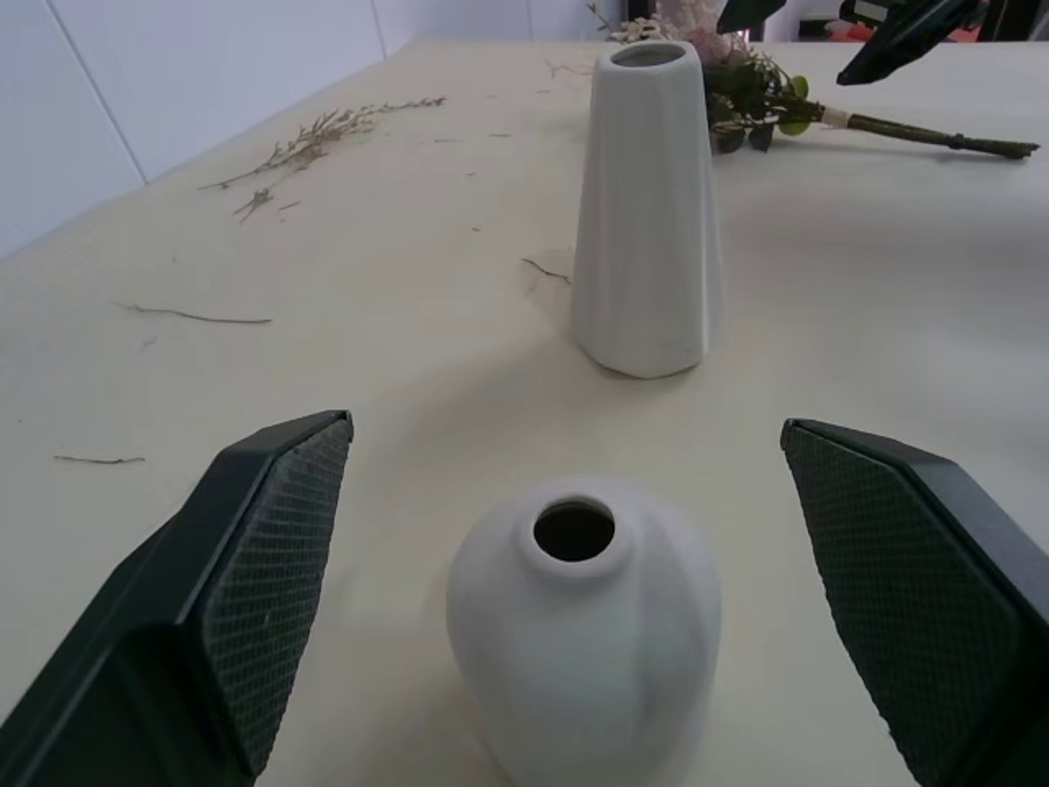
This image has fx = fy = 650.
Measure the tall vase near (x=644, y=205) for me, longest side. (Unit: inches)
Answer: Approx. 5.5 inches
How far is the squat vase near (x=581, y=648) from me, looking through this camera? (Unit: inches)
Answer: Approx. 4.9 inches
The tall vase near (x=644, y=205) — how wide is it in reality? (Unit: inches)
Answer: Approx. 2.3 inches
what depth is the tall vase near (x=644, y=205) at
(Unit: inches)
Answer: Approx. 10.4 inches
